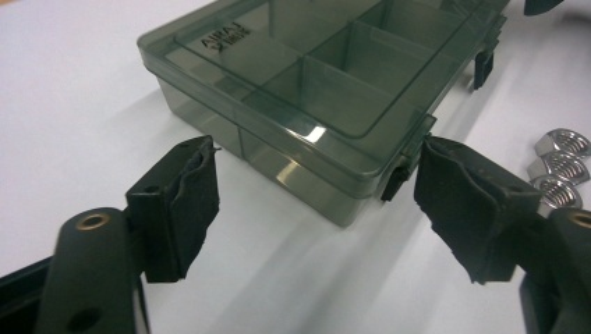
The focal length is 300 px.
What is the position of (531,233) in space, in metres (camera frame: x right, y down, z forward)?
(0.052, 0.015, 0.067)

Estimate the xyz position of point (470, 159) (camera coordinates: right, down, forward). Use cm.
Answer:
(4.8, -0.2, 8.4)

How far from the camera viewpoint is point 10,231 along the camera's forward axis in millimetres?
133

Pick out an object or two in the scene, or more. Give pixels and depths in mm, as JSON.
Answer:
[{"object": "black latch", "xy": [396, 176], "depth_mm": 132}]

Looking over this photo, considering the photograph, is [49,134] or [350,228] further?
[49,134]

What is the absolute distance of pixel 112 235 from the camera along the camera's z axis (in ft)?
0.21

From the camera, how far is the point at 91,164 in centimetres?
15.8

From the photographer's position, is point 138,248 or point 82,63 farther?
point 82,63

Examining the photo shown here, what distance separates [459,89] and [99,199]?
230 mm

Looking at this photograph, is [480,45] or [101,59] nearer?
[480,45]

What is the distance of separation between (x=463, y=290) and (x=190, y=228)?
113mm

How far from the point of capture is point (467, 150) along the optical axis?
0.09 m

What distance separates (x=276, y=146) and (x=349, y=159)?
1.22 inches

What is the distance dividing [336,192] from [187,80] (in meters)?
0.08

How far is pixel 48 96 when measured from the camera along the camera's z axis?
0.19 meters

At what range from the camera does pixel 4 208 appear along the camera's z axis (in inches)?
5.52

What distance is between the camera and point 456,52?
0.16 meters

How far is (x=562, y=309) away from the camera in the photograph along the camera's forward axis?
5.2 centimetres
